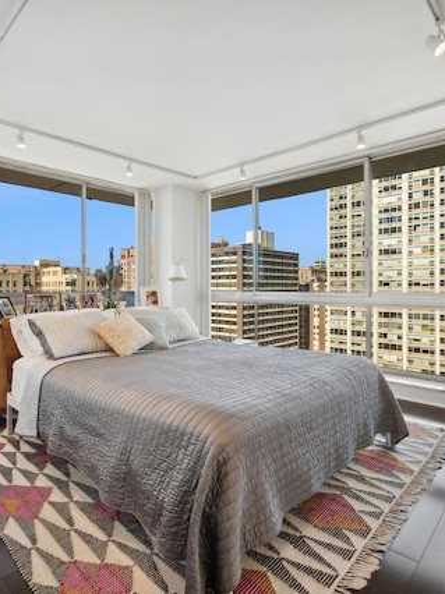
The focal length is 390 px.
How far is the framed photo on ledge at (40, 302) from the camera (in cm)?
364.5
